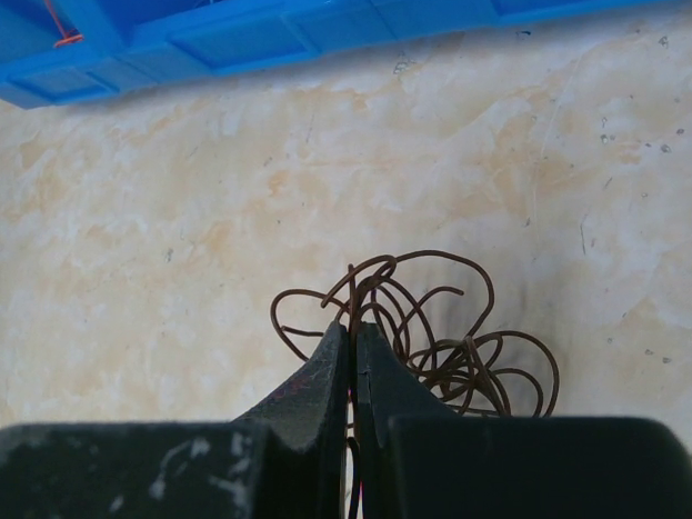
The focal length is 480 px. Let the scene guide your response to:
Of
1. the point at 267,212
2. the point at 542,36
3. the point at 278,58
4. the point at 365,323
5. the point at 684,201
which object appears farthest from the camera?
the point at 267,212

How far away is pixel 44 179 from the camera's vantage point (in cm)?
38.0

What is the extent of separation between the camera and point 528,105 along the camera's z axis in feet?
0.647

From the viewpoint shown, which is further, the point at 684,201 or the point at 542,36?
the point at 542,36

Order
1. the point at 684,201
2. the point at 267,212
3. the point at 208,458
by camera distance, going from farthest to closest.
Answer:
the point at 267,212 → the point at 684,201 → the point at 208,458

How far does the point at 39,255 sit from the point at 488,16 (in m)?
0.348

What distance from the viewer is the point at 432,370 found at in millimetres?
188

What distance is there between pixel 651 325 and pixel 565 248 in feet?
0.130

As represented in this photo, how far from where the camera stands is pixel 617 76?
7.12 inches

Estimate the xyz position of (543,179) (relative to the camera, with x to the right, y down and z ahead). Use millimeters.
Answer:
(79, -32, 188)

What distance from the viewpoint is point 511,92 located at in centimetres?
20.2

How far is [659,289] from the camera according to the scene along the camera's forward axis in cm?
16.1

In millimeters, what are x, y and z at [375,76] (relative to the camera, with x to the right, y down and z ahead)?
(15, -91, 239)

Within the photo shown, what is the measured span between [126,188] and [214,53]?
127mm

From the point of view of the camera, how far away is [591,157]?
180 millimetres

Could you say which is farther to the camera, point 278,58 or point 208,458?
point 278,58

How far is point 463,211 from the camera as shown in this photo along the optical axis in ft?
0.666

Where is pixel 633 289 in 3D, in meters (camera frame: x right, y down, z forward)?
(0.103, 0.011, 0.165)

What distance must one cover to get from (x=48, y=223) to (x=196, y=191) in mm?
153

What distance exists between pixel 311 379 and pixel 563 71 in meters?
0.169

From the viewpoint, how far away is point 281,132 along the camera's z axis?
10.41 inches

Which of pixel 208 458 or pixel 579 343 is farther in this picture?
pixel 579 343

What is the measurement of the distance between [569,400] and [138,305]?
0.246 m
